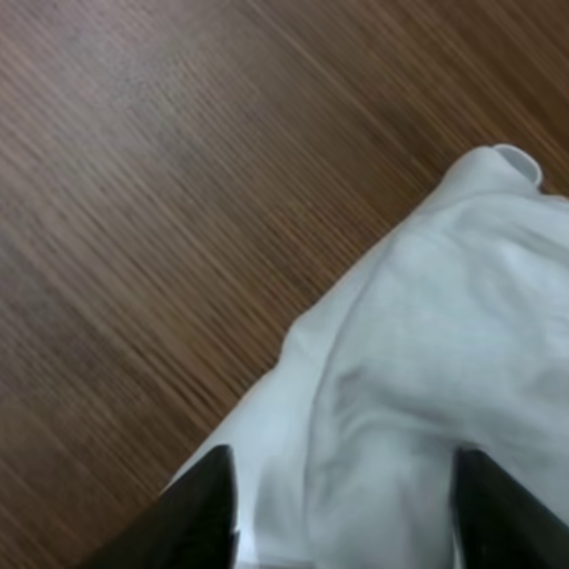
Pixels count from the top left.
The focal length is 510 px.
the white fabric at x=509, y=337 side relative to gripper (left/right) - Right.
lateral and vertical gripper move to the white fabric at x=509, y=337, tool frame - 1.1 in to the right and 1.0 in up.
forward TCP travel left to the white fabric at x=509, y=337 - 0.2 in.
